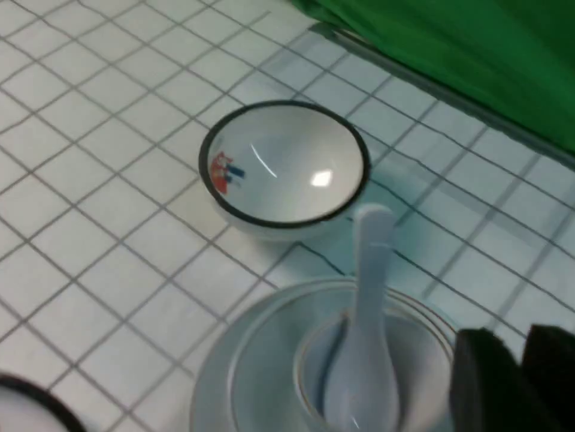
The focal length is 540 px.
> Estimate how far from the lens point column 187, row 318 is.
approx. 34.9 cm
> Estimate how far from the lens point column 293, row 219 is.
approx. 36.4 cm
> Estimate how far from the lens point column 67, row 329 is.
approx. 34.4 cm
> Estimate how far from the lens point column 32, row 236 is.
approx. 37.9 cm
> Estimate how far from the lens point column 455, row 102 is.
approx. 46.1 cm
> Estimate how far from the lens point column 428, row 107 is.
approx. 45.7 cm
